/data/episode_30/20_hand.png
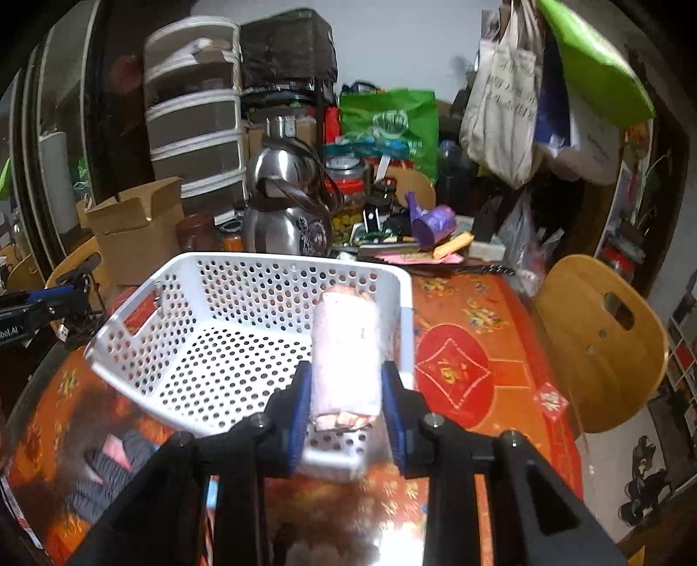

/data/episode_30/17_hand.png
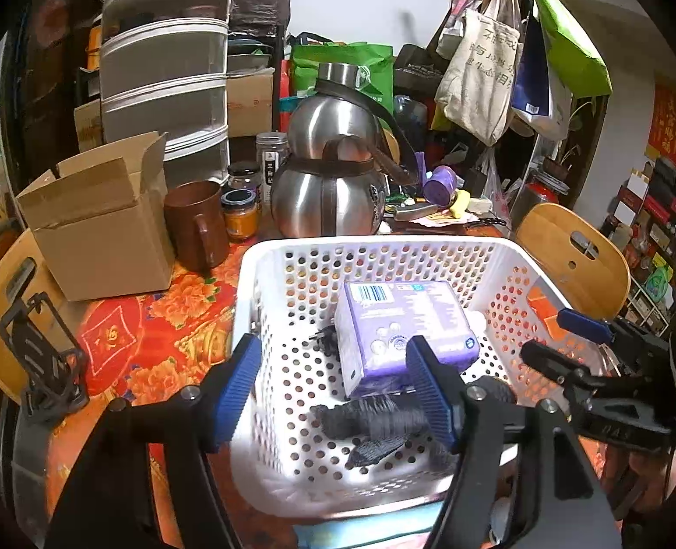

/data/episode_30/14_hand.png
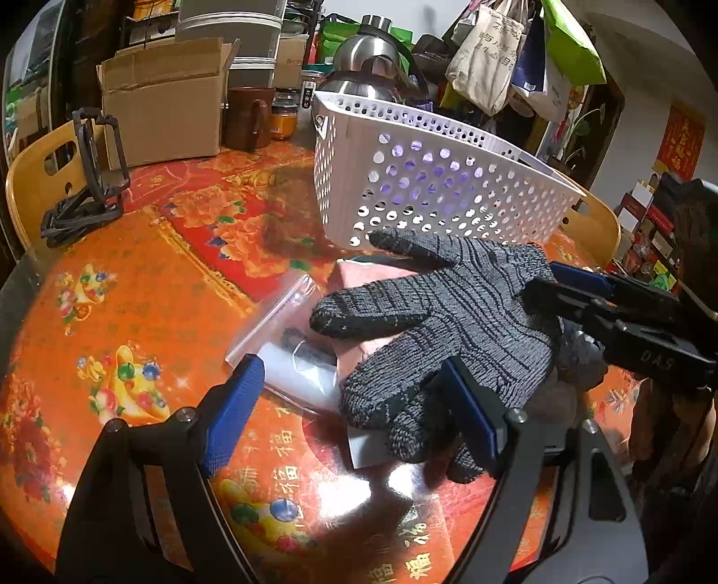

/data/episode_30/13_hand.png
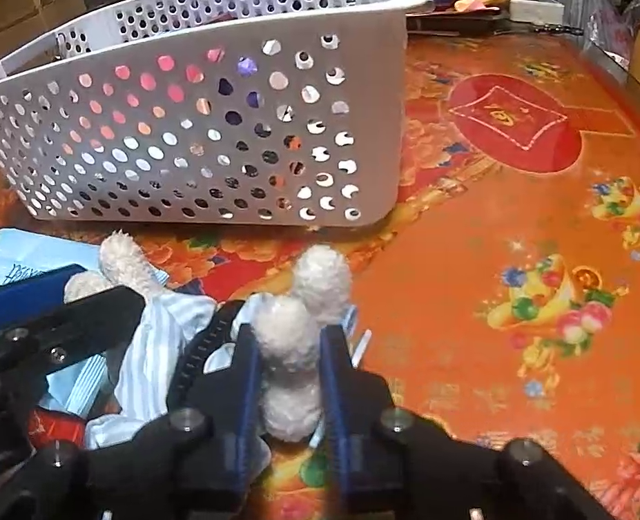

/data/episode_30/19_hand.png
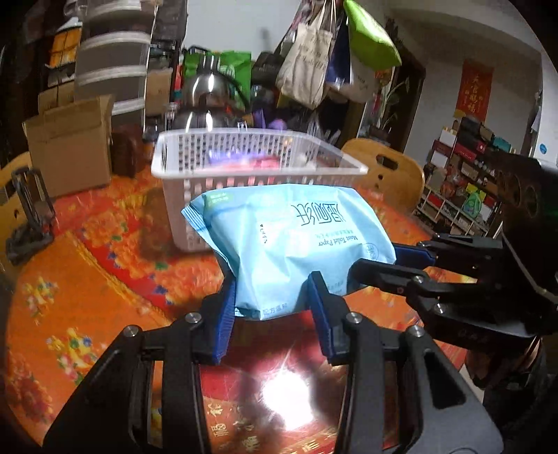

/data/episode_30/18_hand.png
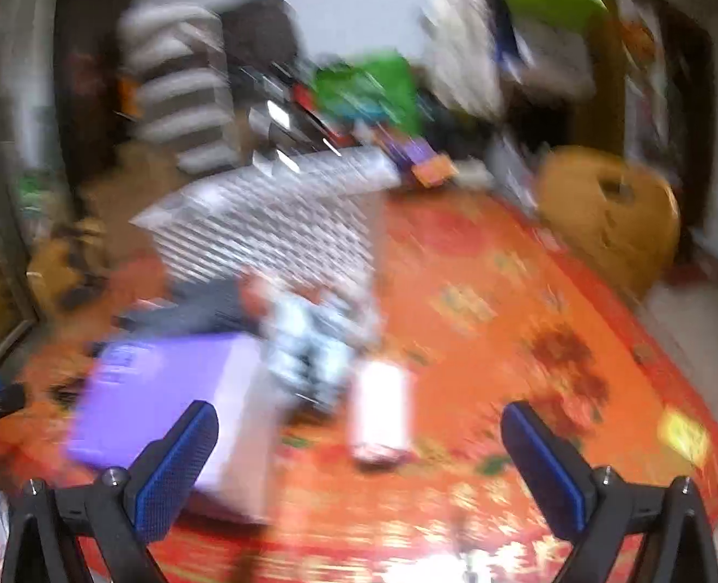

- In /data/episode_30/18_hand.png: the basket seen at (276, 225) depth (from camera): 32.5 centimeters
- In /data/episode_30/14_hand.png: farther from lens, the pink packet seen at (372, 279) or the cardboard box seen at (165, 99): the cardboard box
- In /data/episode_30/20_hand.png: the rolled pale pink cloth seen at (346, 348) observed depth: 11.8 centimeters
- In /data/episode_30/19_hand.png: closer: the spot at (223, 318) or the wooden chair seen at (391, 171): the spot at (223, 318)
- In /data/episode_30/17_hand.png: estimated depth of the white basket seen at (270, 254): 22.6 centimeters
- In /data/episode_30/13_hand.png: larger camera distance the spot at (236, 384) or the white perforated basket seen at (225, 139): the white perforated basket seen at (225, 139)
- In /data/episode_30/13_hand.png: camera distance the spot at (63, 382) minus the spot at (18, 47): -25.6 centimeters
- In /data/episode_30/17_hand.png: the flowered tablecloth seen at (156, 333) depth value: 27.3 centimeters
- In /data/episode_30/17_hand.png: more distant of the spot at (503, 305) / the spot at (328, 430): the spot at (503, 305)
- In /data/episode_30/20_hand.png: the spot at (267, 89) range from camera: 70.7 centimeters
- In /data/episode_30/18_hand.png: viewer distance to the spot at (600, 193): 59.2 centimeters
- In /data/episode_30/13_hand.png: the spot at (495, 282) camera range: 19.7 centimeters
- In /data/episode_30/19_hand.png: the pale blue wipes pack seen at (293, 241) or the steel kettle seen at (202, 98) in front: the pale blue wipes pack
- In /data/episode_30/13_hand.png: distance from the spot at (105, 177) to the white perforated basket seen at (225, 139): 8.3 centimeters
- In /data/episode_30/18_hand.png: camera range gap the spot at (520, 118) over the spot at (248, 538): 68.6 centimeters
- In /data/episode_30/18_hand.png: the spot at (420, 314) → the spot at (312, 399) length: 14.9 centimeters
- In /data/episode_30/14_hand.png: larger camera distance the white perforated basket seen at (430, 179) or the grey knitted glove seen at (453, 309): the white perforated basket
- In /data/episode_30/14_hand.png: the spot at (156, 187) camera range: 27.9 centimeters
